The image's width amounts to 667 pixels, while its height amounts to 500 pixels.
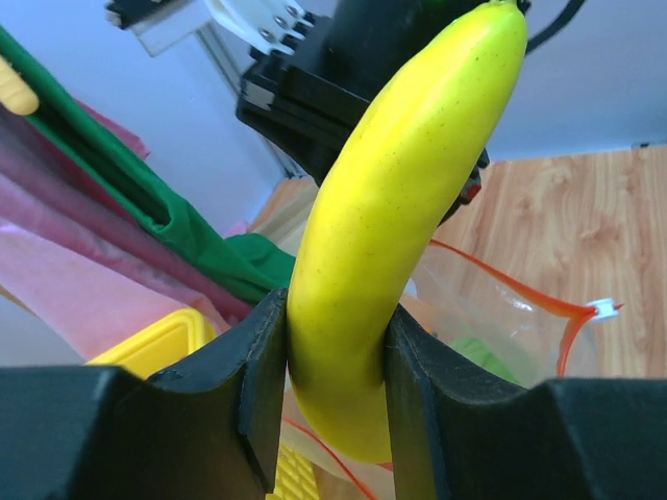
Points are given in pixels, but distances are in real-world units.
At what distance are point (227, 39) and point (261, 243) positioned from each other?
0.381m

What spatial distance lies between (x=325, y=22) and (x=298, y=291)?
4.53 inches

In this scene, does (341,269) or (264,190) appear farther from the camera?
(264,190)

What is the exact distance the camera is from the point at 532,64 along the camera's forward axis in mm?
555

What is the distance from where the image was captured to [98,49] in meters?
0.591

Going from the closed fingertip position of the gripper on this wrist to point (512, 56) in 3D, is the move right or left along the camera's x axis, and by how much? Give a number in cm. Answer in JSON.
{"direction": "right", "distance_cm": 3.9}

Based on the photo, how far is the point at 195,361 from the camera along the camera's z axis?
83 millimetres

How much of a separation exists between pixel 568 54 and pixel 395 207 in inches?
22.76

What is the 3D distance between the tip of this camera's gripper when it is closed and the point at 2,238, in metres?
0.231

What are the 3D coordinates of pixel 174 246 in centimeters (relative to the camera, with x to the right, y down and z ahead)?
(-13.9, -0.6, 34.1)

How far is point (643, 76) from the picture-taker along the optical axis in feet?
1.714

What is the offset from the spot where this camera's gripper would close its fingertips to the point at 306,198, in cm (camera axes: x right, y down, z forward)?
(-5.7, -11.6, 57.0)

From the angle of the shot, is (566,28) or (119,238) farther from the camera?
(566,28)

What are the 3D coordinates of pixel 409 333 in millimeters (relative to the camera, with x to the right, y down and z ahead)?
(18, 21, 104)

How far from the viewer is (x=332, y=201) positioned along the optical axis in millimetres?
104

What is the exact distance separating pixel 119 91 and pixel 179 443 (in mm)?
705

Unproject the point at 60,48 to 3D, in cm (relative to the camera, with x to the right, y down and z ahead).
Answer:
(-38.3, -28.2, 55.2)

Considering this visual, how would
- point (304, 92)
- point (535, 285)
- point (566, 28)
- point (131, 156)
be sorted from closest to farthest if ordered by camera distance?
point (304, 92)
point (131, 156)
point (535, 285)
point (566, 28)

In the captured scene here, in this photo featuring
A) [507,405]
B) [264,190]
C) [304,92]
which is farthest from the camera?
[264,190]

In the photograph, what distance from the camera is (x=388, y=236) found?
100mm

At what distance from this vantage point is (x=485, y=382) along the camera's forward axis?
0.240ft

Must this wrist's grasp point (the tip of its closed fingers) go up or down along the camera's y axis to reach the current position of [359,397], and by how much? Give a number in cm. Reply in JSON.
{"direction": "down", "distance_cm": 2.6}

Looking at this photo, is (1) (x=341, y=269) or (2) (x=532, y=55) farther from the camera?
(2) (x=532, y=55)

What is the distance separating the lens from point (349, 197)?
100 millimetres

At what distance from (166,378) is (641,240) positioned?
526mm

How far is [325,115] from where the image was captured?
0.482ft

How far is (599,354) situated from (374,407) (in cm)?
35.3
